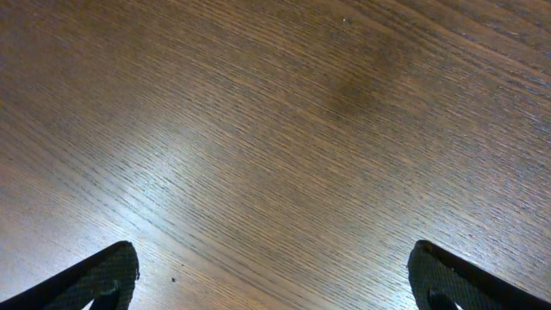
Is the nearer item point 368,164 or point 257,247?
point 368,164

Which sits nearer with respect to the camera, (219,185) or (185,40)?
(185,40)

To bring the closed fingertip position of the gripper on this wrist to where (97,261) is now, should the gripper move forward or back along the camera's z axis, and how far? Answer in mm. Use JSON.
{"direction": "back", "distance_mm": 19}

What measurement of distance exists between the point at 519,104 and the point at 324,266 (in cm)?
12.2

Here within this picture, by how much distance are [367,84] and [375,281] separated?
0.356ft

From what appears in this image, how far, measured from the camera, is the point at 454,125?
0.119 metres

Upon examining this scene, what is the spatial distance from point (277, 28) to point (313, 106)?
3.8 centimetres

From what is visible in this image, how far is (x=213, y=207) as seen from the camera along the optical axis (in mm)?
169

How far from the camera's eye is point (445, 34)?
0.109 metres

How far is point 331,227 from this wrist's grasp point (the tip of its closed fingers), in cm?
6.5

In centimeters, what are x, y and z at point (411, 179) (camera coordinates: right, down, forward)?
(6.4, 1.1, 13.2)

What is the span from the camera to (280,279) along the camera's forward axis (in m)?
0.175

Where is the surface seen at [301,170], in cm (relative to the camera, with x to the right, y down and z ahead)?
(1.3, 0.7, 14.5)

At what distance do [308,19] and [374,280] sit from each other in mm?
140

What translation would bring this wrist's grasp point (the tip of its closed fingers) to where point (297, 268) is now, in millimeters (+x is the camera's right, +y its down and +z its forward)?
(14, 34, 73)

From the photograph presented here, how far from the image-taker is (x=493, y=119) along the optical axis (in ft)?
0.376

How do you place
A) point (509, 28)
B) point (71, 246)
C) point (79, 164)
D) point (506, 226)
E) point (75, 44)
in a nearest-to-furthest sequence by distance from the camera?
point (509, 28) < point (506, 226) < point (75, 44) < point (79, 164) < point (71, 246)

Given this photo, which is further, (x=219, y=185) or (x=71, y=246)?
(x=71, y=246)

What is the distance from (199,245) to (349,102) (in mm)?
131

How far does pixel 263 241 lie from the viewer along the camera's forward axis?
16.8 cm

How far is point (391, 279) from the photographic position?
15.4 cm

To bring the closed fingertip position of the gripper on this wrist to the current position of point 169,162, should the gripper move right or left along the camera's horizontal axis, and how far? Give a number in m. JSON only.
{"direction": "left", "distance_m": 0.063}

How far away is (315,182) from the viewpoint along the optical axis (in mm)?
146

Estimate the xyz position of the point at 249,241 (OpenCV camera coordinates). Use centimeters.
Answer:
(-1.7, 5.2, 17.1)

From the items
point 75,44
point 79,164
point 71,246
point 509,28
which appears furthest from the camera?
point 71,246

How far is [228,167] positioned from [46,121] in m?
0.129

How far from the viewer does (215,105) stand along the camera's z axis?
14.5 centimetres
